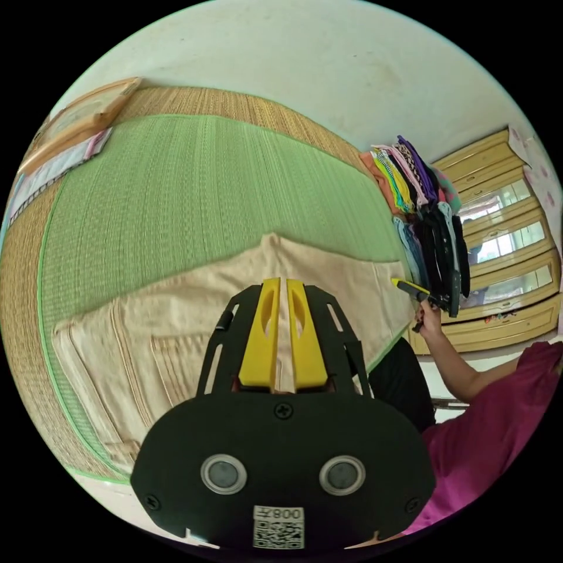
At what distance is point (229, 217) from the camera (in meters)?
0.41

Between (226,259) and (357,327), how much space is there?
0.47 meters

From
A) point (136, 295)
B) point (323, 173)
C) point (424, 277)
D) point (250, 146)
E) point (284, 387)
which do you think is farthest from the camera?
point (424, 277)

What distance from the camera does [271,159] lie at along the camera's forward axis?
0.54 m

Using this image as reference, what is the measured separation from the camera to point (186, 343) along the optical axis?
0.27 metres

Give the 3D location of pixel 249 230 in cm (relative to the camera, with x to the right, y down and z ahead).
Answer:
(-9.9, -15.9, 43.6)

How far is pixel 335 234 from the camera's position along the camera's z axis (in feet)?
2.05

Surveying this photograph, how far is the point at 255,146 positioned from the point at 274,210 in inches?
12.80

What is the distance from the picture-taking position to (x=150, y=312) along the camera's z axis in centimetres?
23.4

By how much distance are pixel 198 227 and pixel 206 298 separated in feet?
0.63

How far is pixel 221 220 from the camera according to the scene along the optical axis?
39.8cm

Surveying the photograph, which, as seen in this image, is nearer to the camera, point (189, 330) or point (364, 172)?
point (189, 330)

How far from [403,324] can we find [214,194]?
1.06m

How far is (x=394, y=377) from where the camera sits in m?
0.66

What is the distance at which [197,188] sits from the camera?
374 mm

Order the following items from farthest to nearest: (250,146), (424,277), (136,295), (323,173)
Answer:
(424,277) → (323,173) → (250,146) → (136,295)

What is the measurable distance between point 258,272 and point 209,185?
302 mm

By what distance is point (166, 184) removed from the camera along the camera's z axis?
32.8 cm

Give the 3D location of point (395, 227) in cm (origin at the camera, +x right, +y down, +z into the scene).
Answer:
(86.1, -47.2, 107.8)

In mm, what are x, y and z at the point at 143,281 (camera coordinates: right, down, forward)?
(-300, -14, 275)

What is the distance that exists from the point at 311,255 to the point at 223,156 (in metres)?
0.45

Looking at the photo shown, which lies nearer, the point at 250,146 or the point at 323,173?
the point at 250,146

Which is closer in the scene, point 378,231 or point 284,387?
point 284,387
